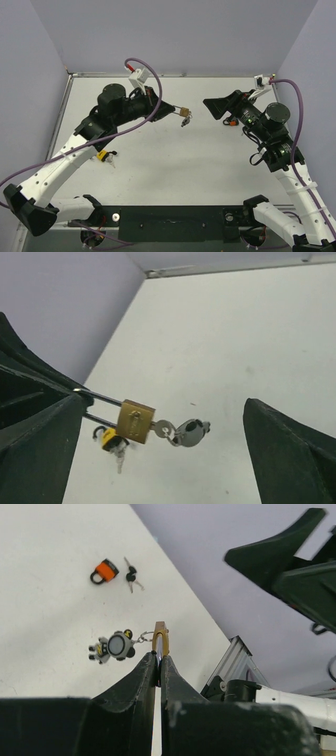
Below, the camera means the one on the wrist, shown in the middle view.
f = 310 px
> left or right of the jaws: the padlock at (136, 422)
left
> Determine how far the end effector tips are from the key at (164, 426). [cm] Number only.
9.5
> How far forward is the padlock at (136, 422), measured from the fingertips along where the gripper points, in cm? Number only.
3.7
